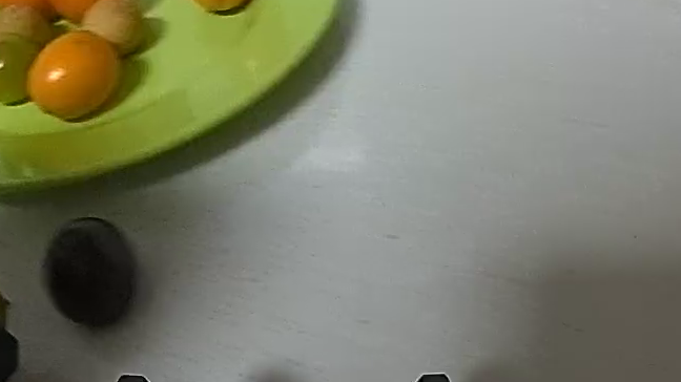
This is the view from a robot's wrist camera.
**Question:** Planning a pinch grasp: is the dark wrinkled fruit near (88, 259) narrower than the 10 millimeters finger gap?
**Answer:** no

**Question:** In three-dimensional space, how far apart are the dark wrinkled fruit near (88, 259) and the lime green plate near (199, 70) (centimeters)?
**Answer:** 9.9 centimeters

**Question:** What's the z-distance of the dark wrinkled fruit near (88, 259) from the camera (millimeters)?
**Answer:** 165 millimeters

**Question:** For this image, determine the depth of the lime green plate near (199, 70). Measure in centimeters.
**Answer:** 23.6 centimeters

